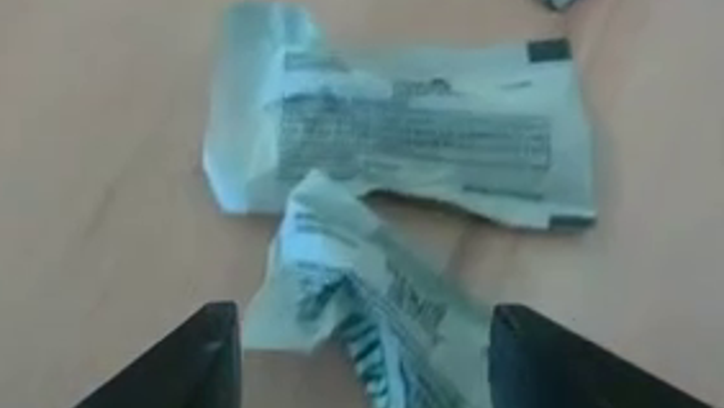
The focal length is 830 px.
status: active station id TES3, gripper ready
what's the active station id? it's TES3
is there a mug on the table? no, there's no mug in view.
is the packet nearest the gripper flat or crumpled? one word crumpled
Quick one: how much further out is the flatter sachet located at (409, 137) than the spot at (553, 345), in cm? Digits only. 3.4
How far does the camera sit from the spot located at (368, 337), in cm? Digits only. 12.0
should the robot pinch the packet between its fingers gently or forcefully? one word gently
